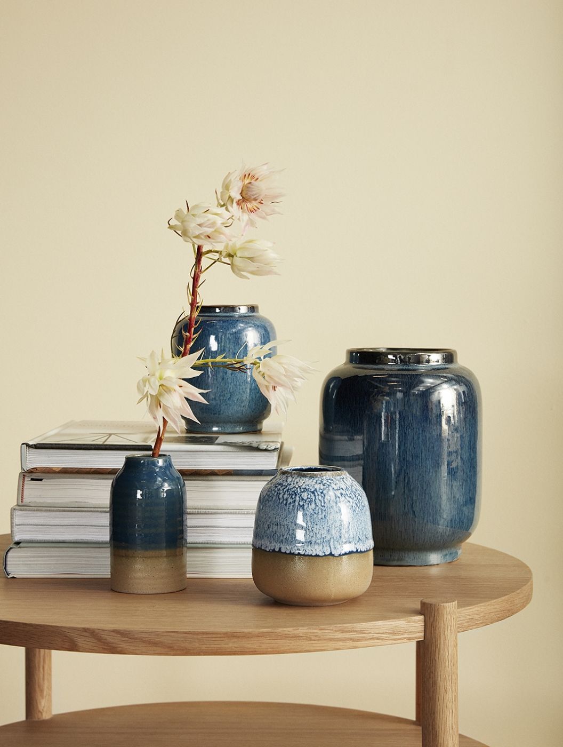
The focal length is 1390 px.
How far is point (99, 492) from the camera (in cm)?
147.5
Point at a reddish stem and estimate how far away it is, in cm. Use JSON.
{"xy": [187, 335], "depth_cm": 141.9}
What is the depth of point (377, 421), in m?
1.49
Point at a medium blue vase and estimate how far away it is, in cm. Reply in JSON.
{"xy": [407, 448], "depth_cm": 147.6}
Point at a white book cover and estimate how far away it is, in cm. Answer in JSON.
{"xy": [142, 440], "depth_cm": 150.3}
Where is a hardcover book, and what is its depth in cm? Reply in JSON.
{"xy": [102, 487], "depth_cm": 147.5}
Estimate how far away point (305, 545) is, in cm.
132.0
